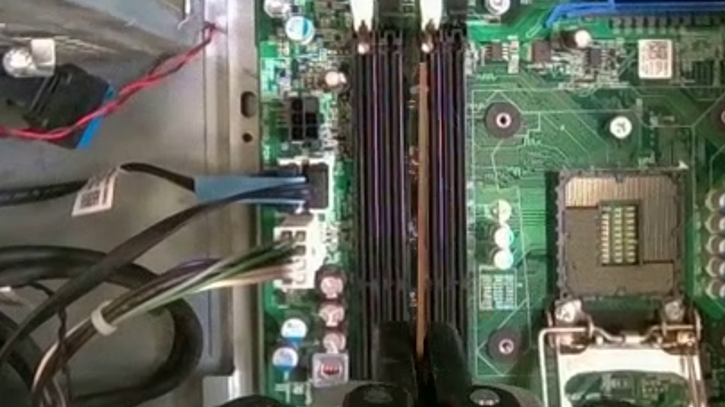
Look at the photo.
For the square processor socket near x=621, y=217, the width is 4 centimetres.
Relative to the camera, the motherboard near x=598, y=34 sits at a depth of 24 centimetres.
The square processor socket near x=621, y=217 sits 24 centimetres from the camera.
